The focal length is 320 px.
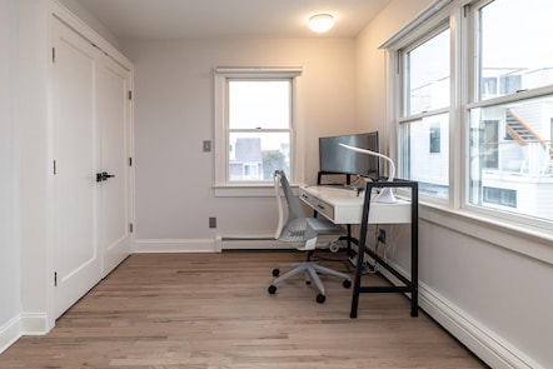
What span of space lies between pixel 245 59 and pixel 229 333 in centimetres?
277

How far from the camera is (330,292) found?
2.69m

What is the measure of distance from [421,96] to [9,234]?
3047 mm

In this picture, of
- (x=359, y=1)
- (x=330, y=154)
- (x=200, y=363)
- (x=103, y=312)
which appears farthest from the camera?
(x=330, y=154)

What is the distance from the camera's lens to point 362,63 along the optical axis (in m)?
3.51

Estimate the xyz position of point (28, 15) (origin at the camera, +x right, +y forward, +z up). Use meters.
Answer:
(-1.53, 1.75, 1.04)

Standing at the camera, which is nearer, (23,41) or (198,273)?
(23,41)

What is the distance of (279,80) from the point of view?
3667mm

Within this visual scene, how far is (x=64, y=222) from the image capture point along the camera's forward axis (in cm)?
214

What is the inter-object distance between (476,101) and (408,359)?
1.50 m

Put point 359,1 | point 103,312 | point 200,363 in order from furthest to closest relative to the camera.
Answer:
point 359,1, point 103,312, point 200,363

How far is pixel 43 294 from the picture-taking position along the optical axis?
1.90m

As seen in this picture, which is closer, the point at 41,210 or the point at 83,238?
the point at 41,210

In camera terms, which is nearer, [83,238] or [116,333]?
[116,333]

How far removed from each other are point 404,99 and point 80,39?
2.73 metres

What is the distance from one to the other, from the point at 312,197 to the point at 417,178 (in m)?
0.87

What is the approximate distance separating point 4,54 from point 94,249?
5.35 ft

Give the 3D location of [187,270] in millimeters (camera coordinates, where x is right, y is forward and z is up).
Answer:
(-880, 3062, -823)

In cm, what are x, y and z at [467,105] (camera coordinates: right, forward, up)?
(113, 207, 48)

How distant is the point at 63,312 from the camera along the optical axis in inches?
84.2

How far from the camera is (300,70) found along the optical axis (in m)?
3.58

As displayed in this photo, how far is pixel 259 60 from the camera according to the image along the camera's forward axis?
3.54 metres

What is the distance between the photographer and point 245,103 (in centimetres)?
365
